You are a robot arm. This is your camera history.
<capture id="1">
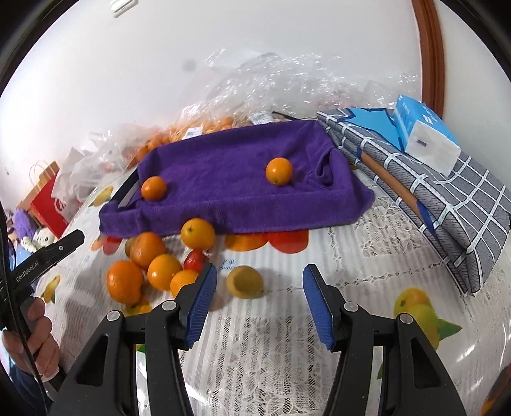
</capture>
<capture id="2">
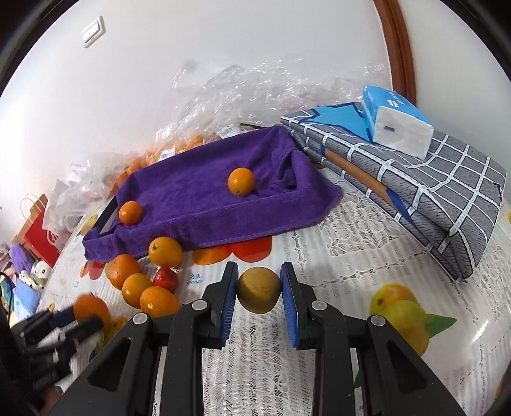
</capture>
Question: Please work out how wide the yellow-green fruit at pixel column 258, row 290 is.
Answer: 1.0 in

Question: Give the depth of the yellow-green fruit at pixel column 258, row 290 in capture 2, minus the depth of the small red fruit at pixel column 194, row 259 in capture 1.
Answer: -2.3 in

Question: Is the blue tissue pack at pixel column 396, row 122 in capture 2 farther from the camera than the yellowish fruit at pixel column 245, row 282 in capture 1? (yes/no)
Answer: Yes

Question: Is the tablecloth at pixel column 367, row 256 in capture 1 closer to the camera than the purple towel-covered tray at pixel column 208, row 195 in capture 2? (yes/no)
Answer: Yes

